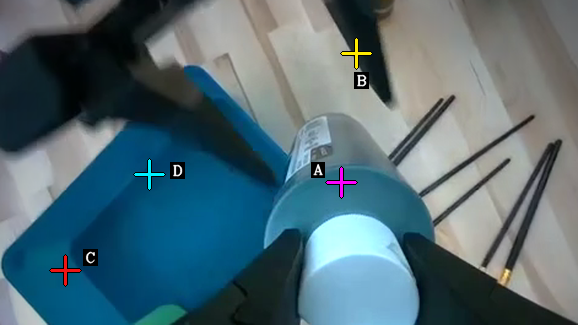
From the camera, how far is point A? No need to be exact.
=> Maybe 10 cm.
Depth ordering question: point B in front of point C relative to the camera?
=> yes
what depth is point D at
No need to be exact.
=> It's about 42 cm away.
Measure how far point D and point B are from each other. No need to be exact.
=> ~31 cm
